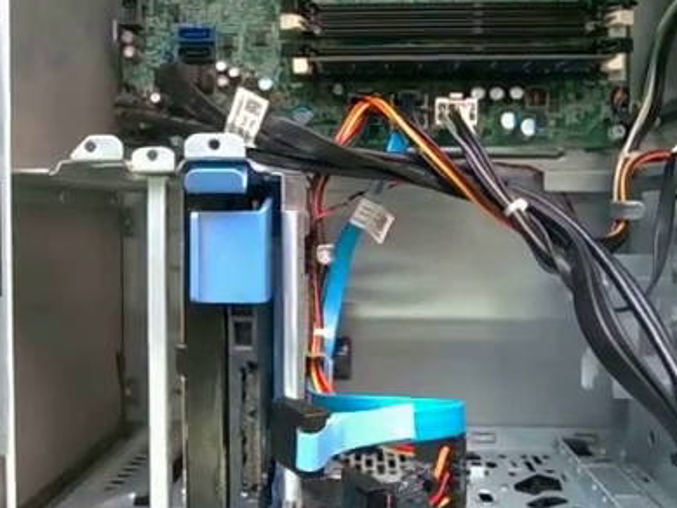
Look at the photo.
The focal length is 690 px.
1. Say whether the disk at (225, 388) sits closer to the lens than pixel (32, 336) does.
Yes.
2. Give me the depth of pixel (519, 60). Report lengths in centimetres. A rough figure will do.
30 centimetres.
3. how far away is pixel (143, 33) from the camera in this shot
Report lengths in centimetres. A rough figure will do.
33 centimetres.
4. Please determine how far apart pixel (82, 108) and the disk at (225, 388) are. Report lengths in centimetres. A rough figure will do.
15 centimetres.
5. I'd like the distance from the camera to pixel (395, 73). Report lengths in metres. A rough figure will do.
0.32 metres.
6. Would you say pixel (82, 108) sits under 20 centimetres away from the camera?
No.
